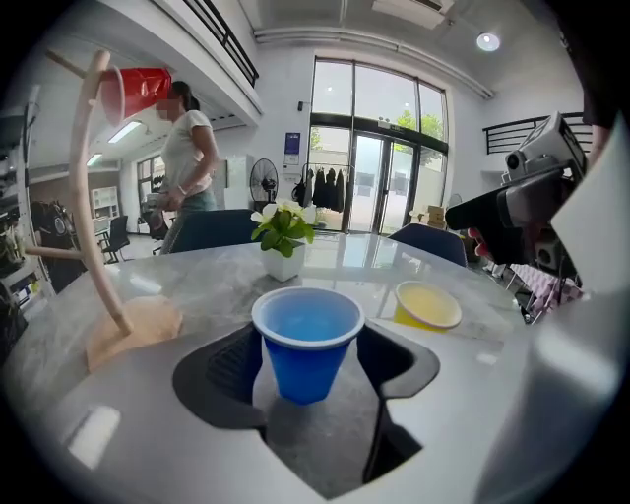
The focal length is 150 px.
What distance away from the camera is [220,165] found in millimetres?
2457

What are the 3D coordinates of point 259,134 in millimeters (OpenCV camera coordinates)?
(-1072, -2405, 2596)

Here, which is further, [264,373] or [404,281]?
[404,281]

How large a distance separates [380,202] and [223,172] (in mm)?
3461

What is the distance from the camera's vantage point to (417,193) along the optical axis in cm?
309.8

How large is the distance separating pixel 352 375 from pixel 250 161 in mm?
3418

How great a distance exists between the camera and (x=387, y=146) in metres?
2.78

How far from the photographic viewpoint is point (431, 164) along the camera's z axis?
9.314 feet

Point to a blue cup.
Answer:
(306,340)

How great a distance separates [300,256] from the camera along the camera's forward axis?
286mm

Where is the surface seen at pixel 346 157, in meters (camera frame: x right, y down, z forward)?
(0.794, -2.010, 2.930)

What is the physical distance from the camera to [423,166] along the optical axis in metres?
2.87

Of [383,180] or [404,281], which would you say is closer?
[404,281]

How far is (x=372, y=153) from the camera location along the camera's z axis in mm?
2876

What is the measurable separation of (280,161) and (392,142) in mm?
2605

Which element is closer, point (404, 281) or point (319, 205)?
point (404, 281)

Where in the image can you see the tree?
[81, 187]

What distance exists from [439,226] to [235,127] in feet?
16.01

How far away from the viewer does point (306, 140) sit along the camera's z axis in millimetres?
2655
